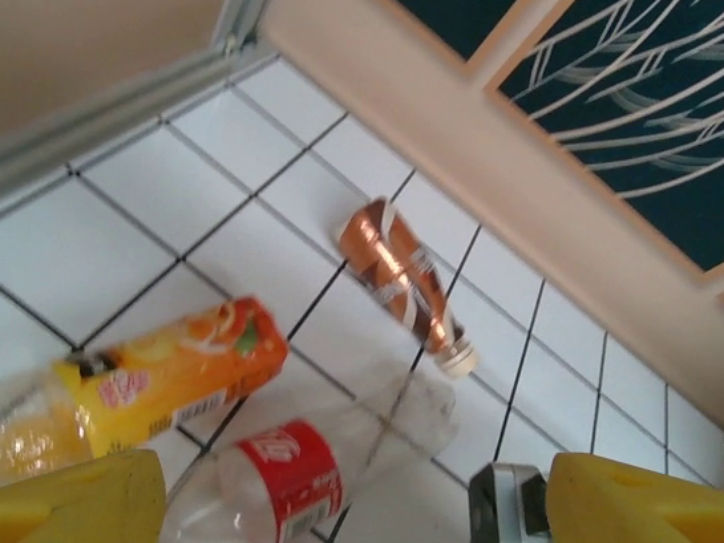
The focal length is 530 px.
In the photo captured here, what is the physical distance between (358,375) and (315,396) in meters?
0.044

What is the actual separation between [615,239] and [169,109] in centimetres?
49.3

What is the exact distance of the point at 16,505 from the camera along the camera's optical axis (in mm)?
69

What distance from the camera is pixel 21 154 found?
0.366 m

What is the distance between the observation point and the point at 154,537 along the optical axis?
89 millimetres

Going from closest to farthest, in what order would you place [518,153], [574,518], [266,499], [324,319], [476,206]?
[574,518] → [266,499] → [324,319] → [518,153] → [476,206]

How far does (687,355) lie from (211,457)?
0.609 meters

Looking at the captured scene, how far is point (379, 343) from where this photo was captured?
441mm

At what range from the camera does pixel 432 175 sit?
0.623 meters

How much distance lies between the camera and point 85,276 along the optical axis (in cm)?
34.2

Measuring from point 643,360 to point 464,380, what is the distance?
0.306 meters

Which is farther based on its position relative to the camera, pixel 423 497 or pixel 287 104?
pixel 287 104

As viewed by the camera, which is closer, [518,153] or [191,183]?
[191,183]

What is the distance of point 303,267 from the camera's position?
1.456ft

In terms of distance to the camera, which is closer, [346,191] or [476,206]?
[346,191]

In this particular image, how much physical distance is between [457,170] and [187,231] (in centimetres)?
35.1

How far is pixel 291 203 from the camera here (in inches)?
18.83

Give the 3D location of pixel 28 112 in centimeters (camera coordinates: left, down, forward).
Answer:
(25.0, -11.9, 38.6)

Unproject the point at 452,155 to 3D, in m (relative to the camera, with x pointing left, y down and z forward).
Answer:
(-0.106, -0.136, 0.626)

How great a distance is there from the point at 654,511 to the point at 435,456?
358 millimetres

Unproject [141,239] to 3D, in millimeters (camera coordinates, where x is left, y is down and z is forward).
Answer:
(161, -23, 379)

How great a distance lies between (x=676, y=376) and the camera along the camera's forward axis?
25.85 inches

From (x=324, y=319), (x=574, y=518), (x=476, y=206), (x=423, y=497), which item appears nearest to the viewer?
(x=574, y=518)
